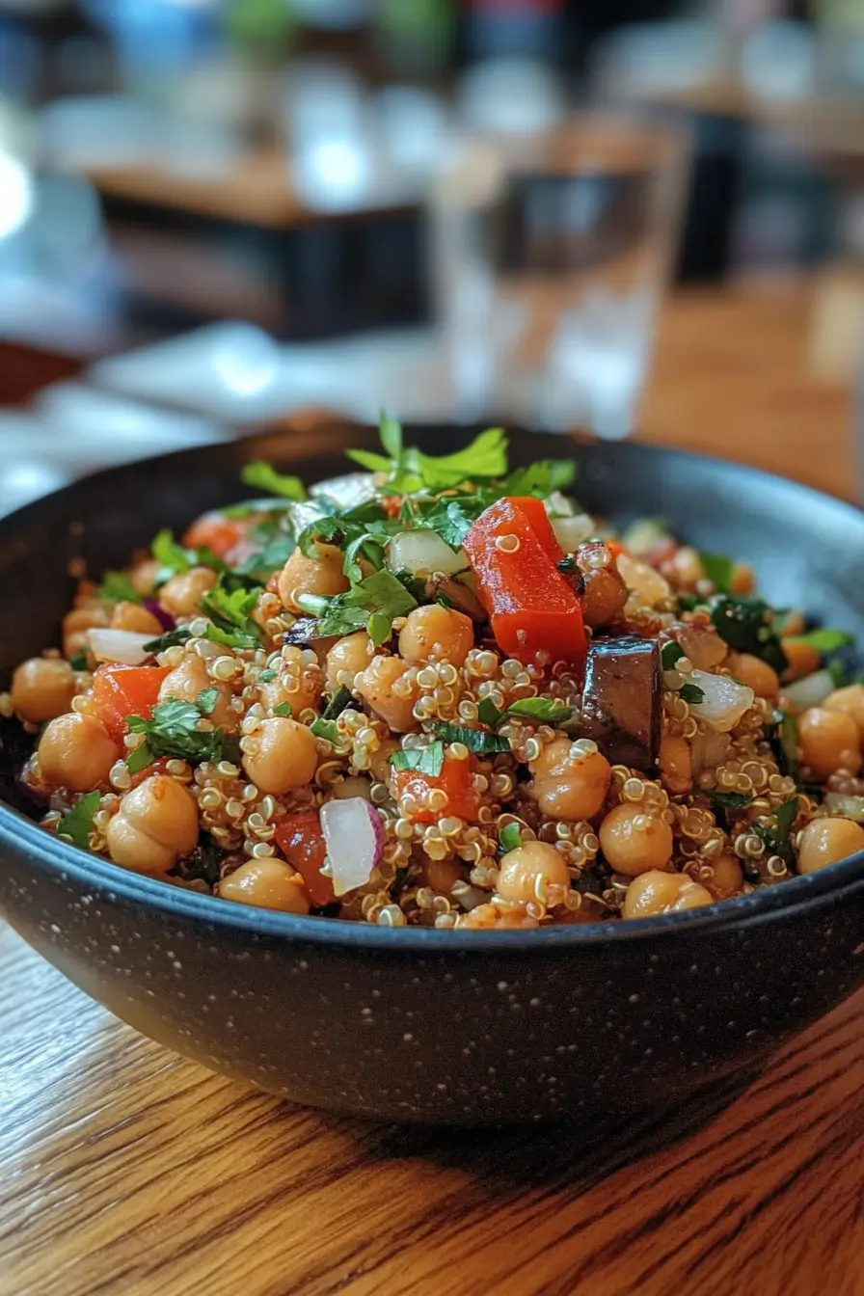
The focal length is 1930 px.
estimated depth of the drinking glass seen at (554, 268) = 52.3 centimetres
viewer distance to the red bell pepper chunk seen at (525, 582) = 28.4 centimetres
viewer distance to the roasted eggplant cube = 27.6 centimetres
